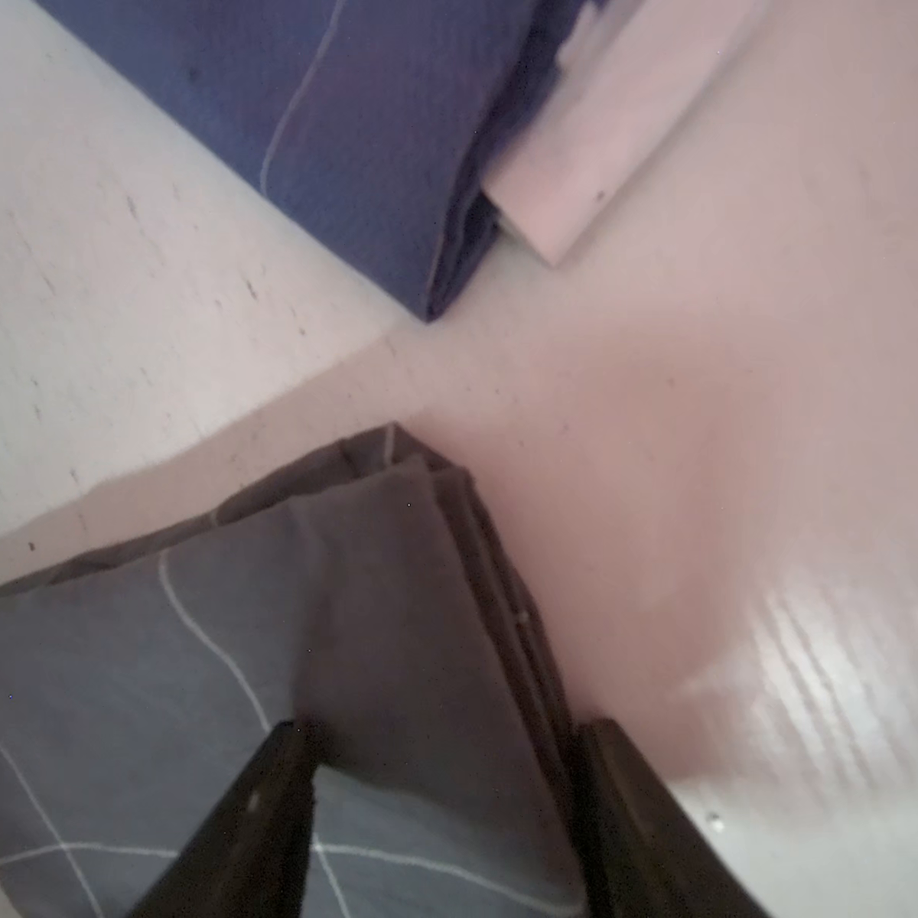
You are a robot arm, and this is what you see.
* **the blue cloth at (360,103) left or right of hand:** Left.
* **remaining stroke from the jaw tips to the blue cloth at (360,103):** 3 cm.
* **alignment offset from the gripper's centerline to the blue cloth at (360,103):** Left: 2 cm, up: 10 cm.
